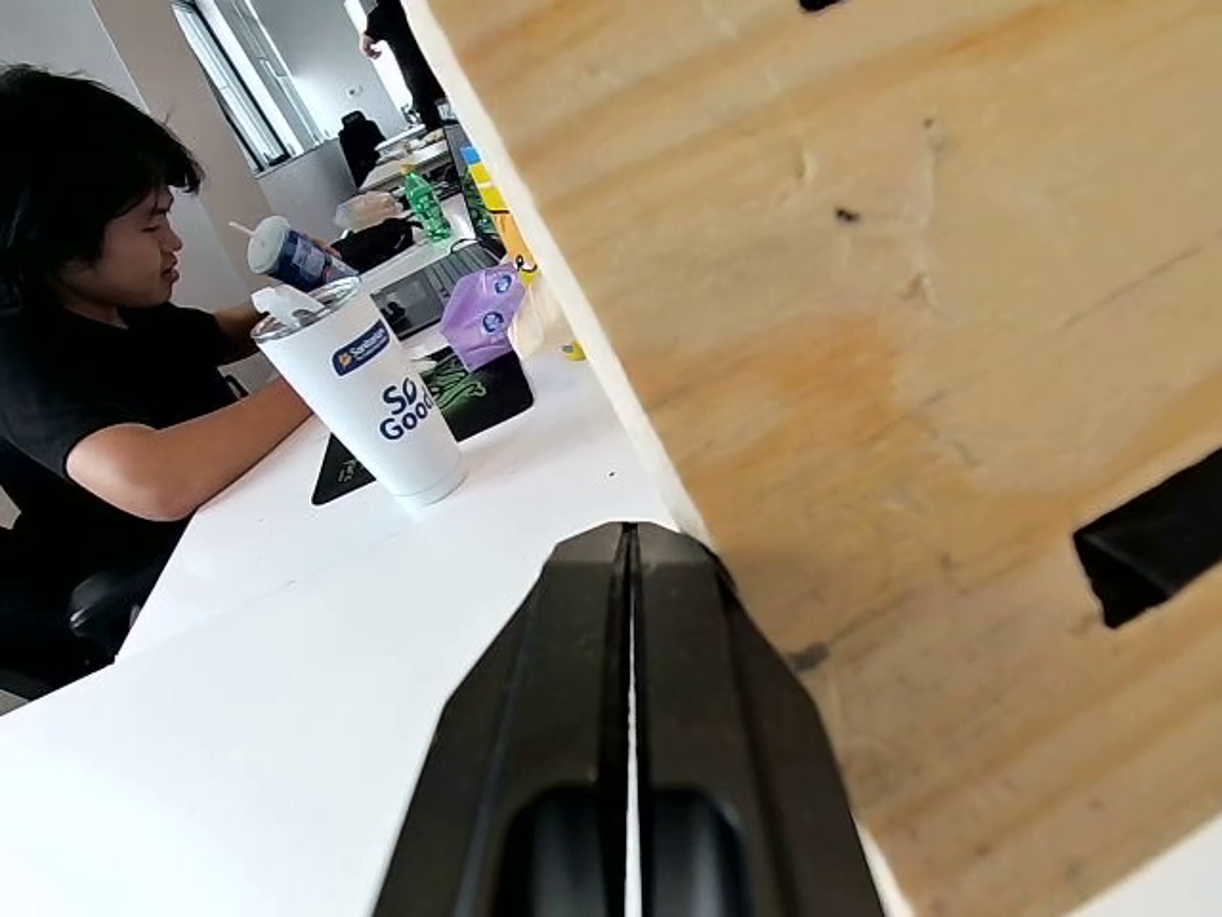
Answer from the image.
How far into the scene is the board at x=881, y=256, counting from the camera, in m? Close to 0.084m.
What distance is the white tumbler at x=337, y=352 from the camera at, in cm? That's 41.0cm.
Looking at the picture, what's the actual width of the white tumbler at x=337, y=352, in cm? 7.6cm
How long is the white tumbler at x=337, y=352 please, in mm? It measures roughly 171mm.
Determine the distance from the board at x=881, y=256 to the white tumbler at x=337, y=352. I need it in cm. That's roughly 41.1cm.
